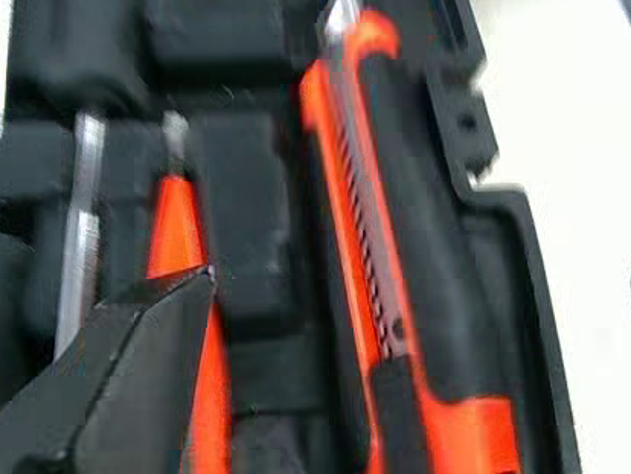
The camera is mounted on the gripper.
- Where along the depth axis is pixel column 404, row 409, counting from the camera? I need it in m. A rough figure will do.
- The camera is 0.11m from pixel column 404, row 409.
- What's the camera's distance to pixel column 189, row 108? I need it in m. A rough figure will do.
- 0.16m.
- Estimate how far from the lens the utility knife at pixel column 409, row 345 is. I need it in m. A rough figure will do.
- Roughly 0.11m.
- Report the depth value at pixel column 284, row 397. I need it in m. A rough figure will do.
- The depth is 0.13m.
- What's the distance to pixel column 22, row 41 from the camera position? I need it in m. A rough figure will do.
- It's roughly 0.16m from the lens.
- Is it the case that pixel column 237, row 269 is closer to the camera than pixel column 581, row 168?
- yes
